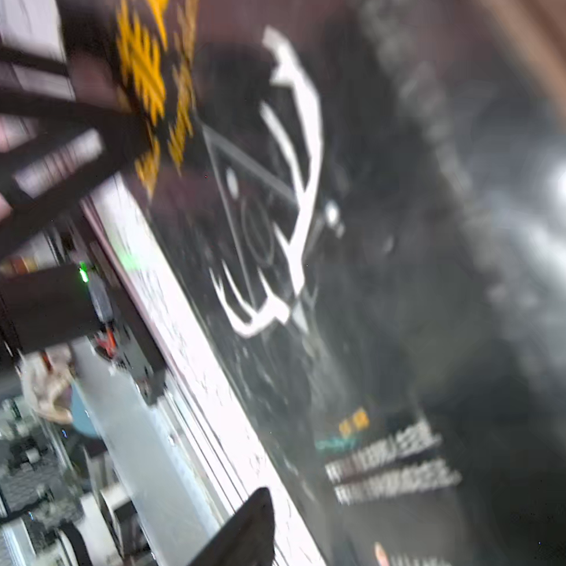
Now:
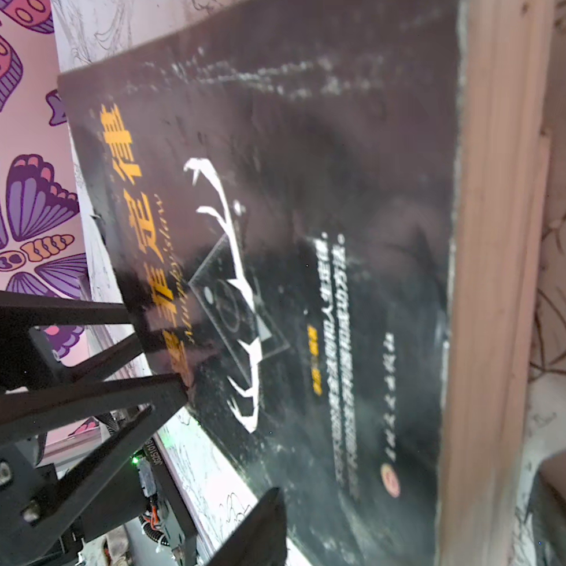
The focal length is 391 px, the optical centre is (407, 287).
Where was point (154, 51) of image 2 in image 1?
out of view
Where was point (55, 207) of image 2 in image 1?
out of view
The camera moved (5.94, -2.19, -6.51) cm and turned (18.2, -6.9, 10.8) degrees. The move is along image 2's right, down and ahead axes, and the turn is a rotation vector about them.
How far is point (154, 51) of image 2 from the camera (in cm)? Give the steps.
Same point in image 1: out of view, so can't triangulate
Depth ≈ 11.0 cm
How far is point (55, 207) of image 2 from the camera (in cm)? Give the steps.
Same point in image 1: out of view, so can't triangulate
Depth ≈ 50.6 cm
